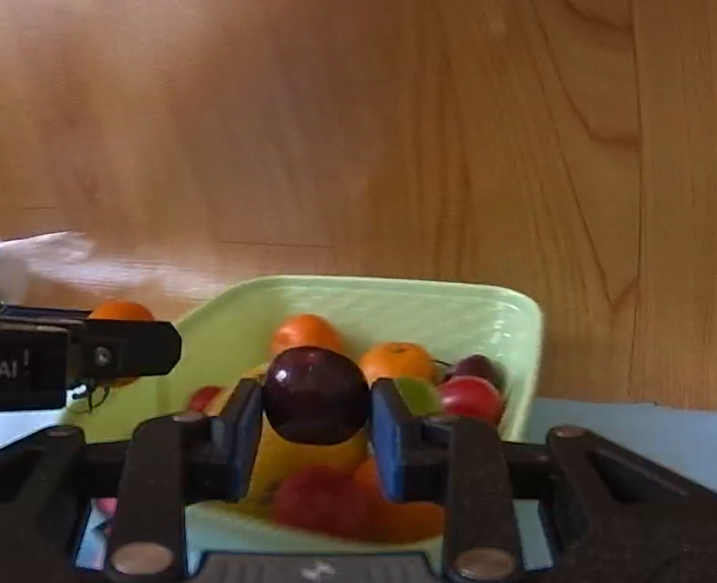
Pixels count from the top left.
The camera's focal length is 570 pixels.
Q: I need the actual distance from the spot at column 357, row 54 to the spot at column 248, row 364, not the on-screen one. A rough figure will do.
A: Approximately 7 inches
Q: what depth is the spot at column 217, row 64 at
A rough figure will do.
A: Approximately 12 inches
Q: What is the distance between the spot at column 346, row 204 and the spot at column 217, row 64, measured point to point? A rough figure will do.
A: Approximately 4 inches
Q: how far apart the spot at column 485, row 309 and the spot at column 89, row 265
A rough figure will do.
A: Approximately 12 inches
